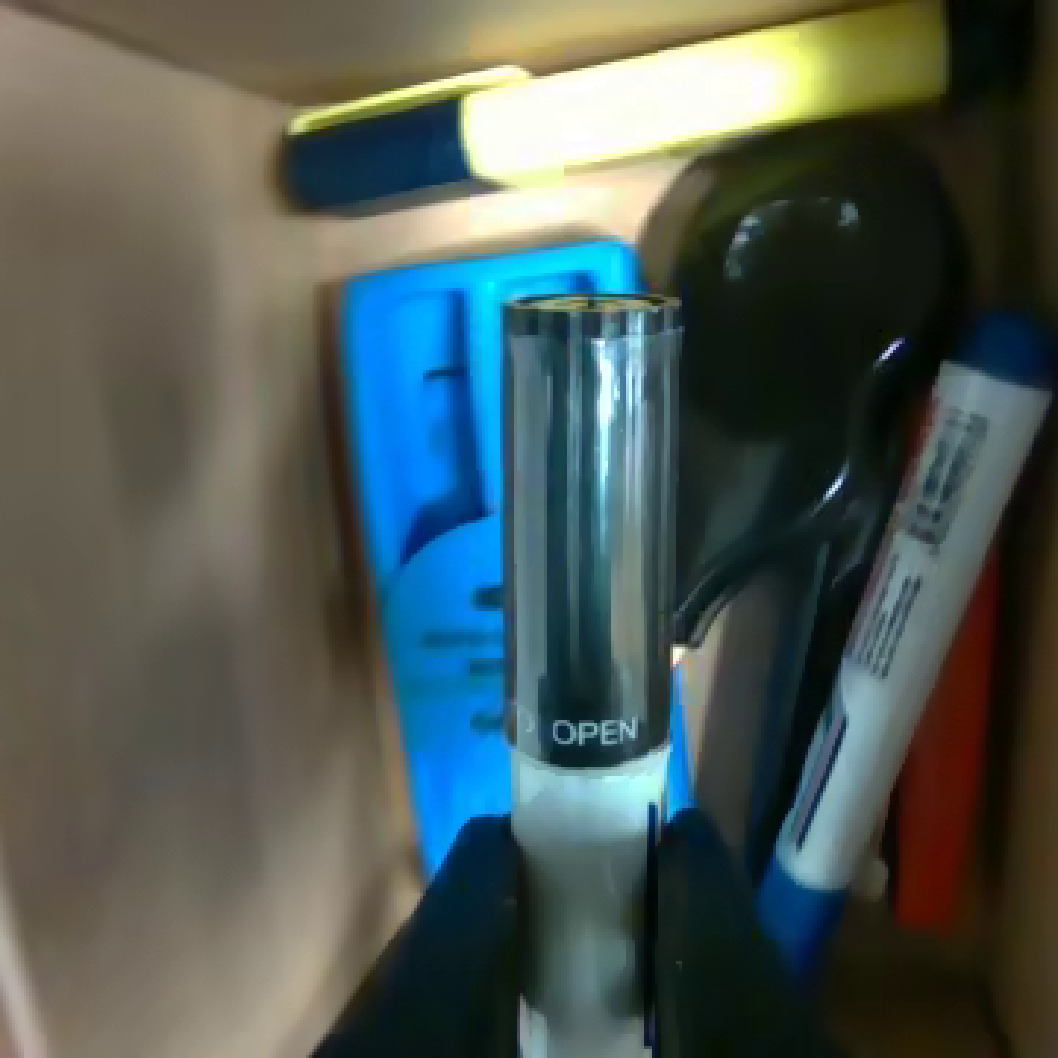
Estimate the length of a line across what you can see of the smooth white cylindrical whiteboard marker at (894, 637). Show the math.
Actual span ≈ 1.5 cm
Endpoints: (855, 622), (942, 657)
Apparent span = √((942 - 855)² + (657 - 622)²) = 94 px
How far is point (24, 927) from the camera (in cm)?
12.5
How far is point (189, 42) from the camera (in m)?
0.143
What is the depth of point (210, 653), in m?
0.162
